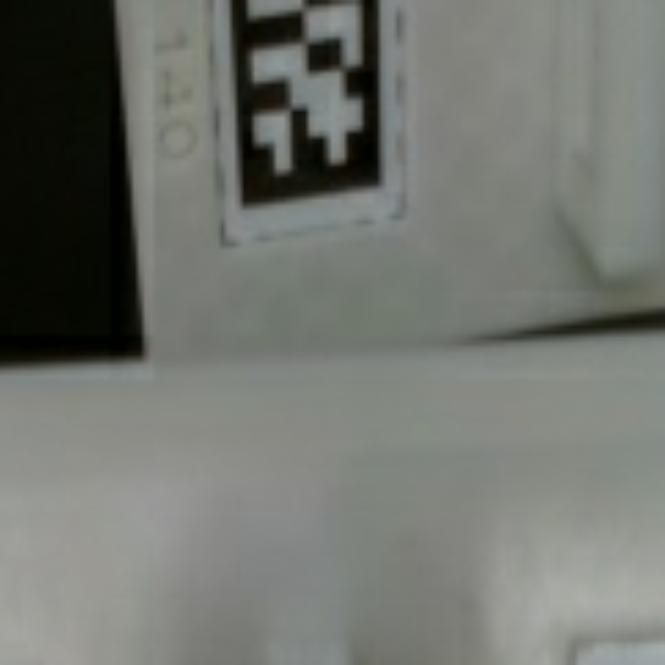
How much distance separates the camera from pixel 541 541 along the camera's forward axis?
77mm

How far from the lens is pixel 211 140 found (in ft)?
0.386

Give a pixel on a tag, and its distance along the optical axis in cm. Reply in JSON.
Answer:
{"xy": [299, 52], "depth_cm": 11.7}

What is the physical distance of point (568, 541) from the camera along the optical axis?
0.077 meters

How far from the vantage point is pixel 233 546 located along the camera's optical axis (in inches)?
2.91

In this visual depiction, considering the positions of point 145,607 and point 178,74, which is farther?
point 178,74

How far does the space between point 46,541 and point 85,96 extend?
0.063 m

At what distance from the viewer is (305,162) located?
0.393 feet

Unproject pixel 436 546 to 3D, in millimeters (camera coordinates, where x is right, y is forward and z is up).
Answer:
(9, 76, -10)

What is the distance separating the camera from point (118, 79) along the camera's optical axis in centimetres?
12.6

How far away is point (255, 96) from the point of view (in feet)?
0.384

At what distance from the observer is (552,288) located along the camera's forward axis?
128mm

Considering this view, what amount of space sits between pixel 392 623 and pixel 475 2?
0.058 metres

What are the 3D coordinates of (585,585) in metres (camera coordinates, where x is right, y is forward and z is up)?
(0.022, 0.078, -0.012)

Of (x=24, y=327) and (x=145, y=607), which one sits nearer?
(x=145, y=607)

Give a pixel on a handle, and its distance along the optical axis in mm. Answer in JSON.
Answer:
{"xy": [607, 52], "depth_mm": 107}

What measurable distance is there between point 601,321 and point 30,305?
0.284 ft
